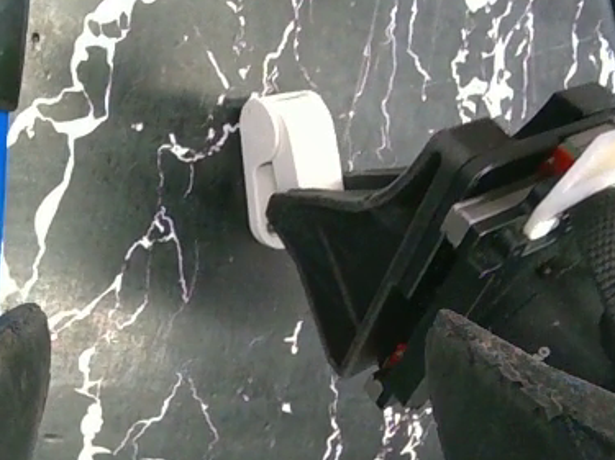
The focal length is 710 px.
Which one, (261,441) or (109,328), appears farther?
(261,441)

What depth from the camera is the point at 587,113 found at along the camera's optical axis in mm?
200

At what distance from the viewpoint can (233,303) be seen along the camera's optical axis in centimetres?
30.6

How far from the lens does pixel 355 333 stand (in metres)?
0.241

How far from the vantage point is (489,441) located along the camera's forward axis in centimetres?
11.3

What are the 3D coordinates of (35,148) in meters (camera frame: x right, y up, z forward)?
(-0.096, 0.029, 0.243)

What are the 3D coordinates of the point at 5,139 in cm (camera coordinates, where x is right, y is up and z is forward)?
(-8.4, 2.5, 19.0)

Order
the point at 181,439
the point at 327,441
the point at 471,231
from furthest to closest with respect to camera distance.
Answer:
the point at 327,441 → the point at 181,439 → the point at 471,231

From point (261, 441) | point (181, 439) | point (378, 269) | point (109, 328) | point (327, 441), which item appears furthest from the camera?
point (327, 441)

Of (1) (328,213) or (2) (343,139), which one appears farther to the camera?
(2) (343,139)

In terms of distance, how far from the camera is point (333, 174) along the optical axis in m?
0.284

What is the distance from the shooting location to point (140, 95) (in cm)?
26.4

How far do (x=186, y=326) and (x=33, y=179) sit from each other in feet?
0.293

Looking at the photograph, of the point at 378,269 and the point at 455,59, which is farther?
the point at 455,59

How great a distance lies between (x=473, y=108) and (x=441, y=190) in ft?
0.702

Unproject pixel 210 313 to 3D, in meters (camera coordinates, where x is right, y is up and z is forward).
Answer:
(-0.042, -0.036, 0.300)

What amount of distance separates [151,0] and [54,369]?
143 mm

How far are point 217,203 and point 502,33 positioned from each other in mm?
191

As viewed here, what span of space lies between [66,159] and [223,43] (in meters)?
0.079

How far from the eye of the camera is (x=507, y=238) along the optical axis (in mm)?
170

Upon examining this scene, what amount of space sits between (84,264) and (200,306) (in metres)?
0.056

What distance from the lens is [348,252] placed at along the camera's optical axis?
237mm

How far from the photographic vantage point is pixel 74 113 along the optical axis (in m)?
0.249
